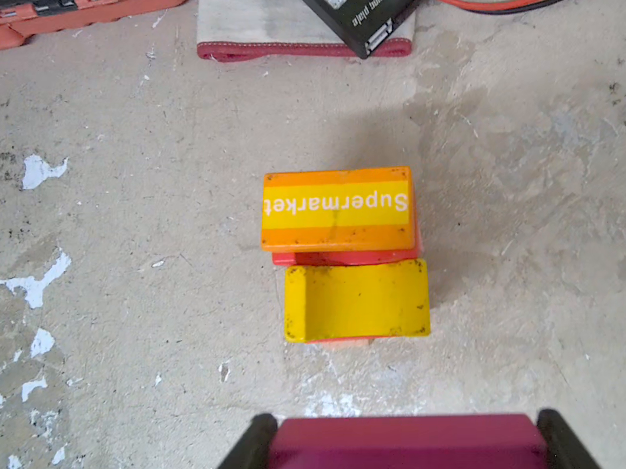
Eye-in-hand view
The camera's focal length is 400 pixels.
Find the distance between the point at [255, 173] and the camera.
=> 0.246 m
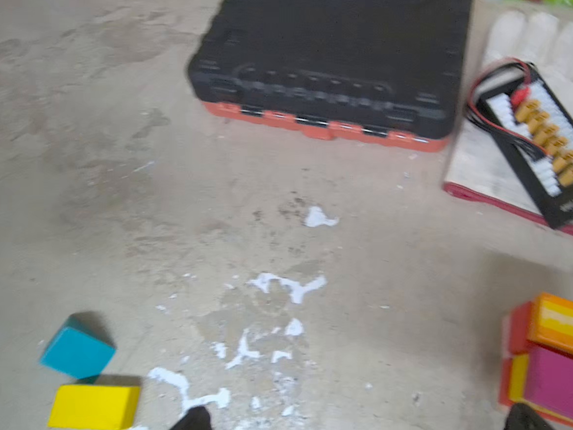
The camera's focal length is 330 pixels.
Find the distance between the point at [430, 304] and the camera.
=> 0.259 m
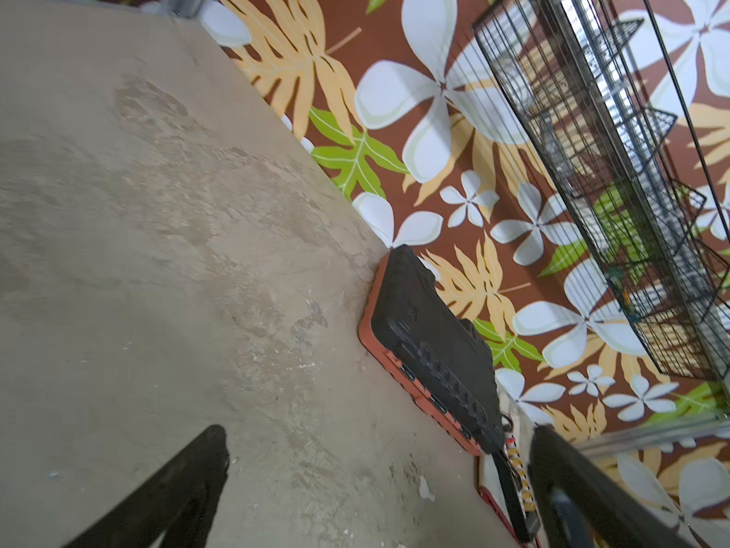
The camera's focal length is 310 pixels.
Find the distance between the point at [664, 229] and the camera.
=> 0.456 m
